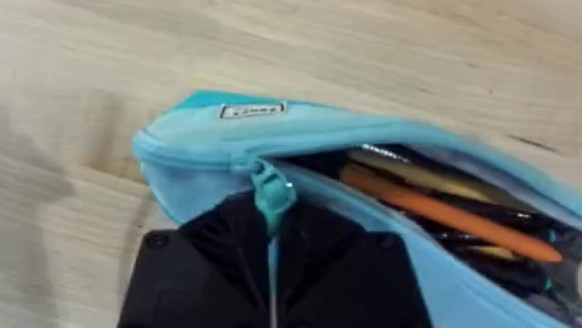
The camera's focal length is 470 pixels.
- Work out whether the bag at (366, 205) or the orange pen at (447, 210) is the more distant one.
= orange pen
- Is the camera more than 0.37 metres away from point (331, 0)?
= no
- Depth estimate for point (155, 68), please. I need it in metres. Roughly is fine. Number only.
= 0.28
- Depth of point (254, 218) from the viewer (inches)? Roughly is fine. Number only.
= 6
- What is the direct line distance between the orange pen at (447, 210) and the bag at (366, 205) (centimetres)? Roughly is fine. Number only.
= 6
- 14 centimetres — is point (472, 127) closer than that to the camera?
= no
